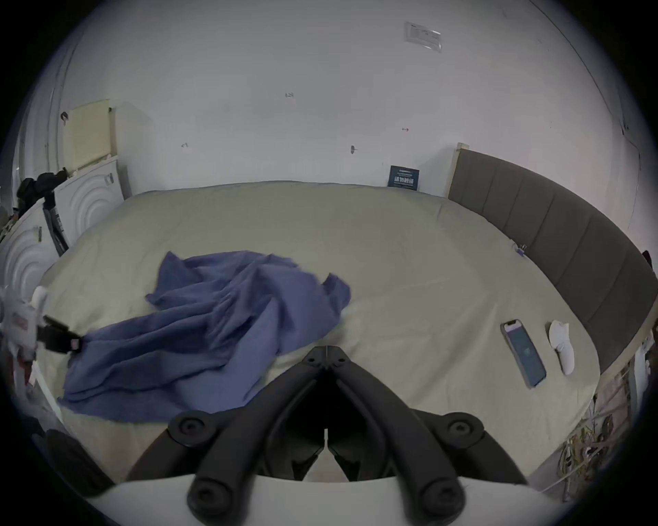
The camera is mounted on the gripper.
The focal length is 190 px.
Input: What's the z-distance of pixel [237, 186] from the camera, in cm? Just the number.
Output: 85.6
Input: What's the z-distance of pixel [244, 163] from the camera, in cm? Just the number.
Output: 91.1
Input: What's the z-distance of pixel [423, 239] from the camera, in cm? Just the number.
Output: 48.7
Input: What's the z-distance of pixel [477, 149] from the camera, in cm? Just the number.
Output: 83.5
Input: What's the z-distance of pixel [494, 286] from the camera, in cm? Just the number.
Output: 34.0
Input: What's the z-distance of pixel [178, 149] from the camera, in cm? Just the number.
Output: 80.6
